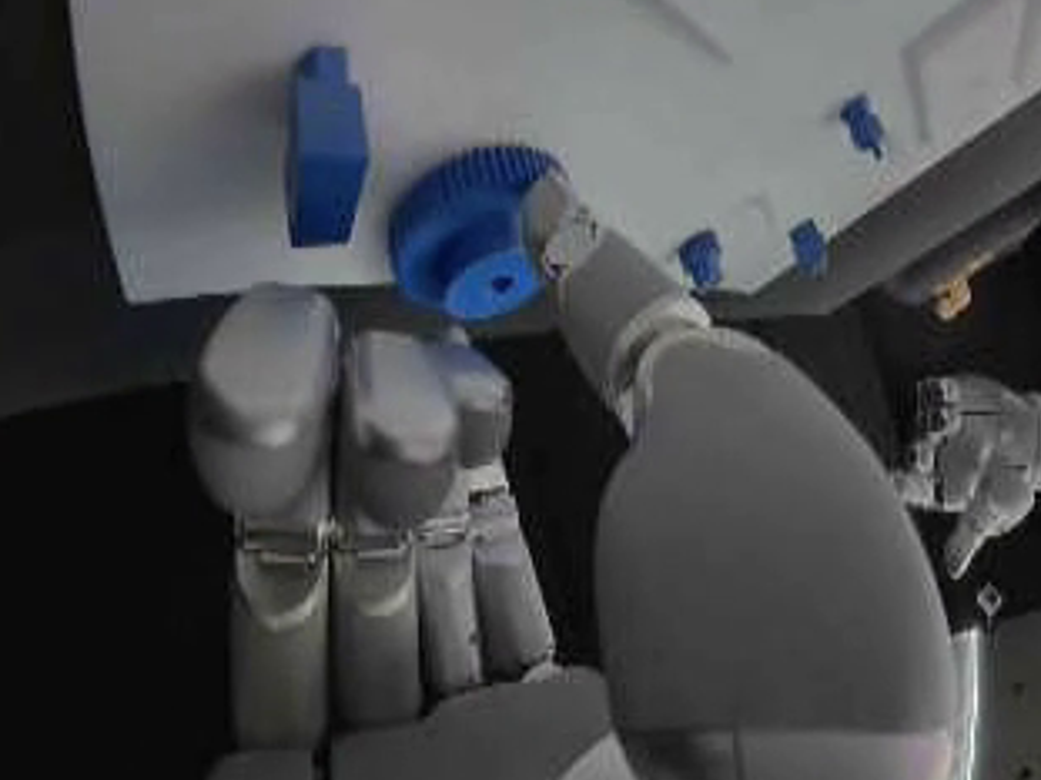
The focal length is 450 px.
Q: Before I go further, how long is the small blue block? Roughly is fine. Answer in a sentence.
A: The longest side of the small blue block is approximately 31 millimeters.
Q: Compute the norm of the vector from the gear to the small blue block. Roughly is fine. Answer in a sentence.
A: The distance separating the gear and the small blue block is roughly 61 millimeters.
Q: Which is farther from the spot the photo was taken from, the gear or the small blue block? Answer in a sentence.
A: Of the gear and the small blue block, the camera is farther from the gear.
